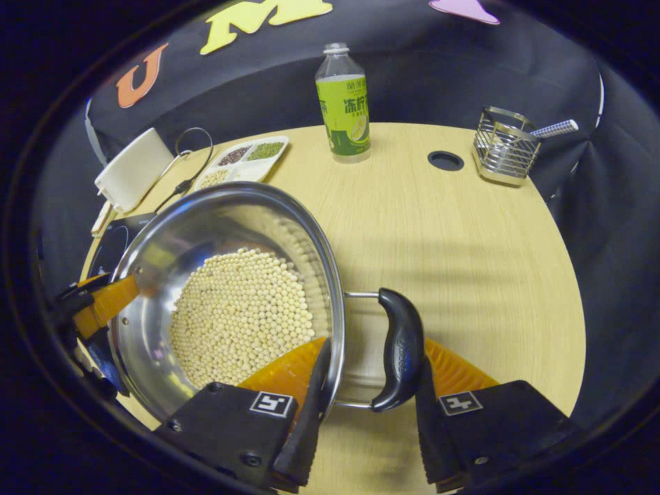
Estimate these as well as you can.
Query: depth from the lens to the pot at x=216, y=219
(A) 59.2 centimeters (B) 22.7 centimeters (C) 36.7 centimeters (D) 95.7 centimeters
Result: (B)
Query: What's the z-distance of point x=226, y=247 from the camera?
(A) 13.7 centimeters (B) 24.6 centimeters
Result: (B)
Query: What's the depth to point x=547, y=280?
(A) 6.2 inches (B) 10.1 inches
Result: (A)
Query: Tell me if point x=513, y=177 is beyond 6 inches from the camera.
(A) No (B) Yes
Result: (B)
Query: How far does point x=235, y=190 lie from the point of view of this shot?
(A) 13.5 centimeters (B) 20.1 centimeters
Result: (B)
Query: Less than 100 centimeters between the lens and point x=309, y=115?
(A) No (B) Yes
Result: (B)
